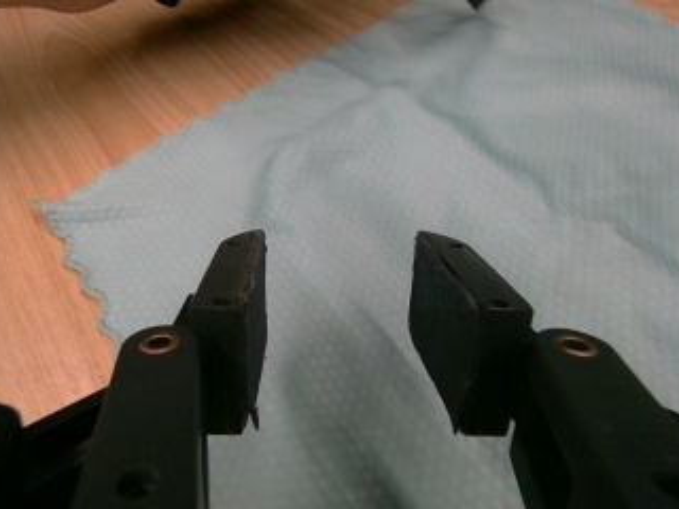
[request] Can you tell if the cloth at (512,160) is more than 40 centimetres away from the camera? Yes or no?
[reply] No.
[request] How far away from the viewer does pixel (11,28) sit? Reply in plain English.
[reply] The estimated depth of pixel (11,28) from the camera is 22.5 centimetres.
[request] What's the straight distance from the cloth at (512,160) over to pixel (281,88)? Reply in plain English.
[reply] Between the cloth at (512,160) and pixel (281,88), the distance is 9.4 centimetres.
[request] Guess how far pixel (272,353) is from the lens. Reply in plain English.
[reply] The camera depth at pixel (272,353) is 12.2 centimetres.
[request] is pixel (455,109) nearer to camera compared to pixel (105,414)
Yes or no?
[reply] No.
[request] What's the camera depth reading for pixel (158,227)? Reply in plain English.
[reply] In this image, the depth of pixel (158,227) is roughly 14.7 centimetres.
[request] Range to pixel (281,88)? Reply in plain English.
[reply] Pixel (281,88) appears at a camera distance of 18.8 centimetres.
